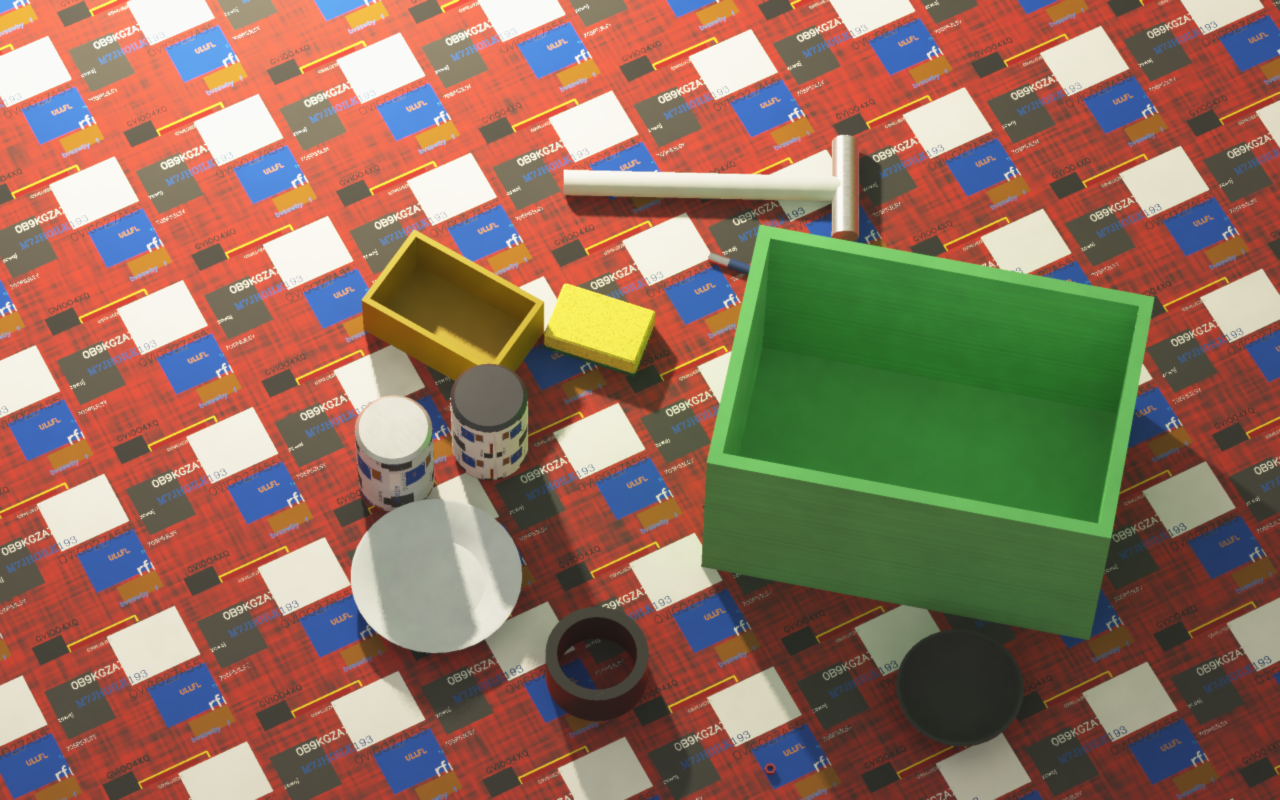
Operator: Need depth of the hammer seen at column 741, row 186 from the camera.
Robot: approx. 5.14 meters
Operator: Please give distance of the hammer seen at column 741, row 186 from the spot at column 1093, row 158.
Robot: approx. 0.36 meters
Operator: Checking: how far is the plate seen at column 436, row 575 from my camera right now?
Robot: approx. 4.96 meters
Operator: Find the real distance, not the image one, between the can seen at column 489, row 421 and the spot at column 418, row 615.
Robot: approx. 0.20 meters
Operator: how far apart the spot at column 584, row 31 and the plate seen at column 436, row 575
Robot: approx. 0.64 meters
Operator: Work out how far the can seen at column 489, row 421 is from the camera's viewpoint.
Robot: approx. 4.92 meters
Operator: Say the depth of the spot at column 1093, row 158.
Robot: approx. 5.19 meters
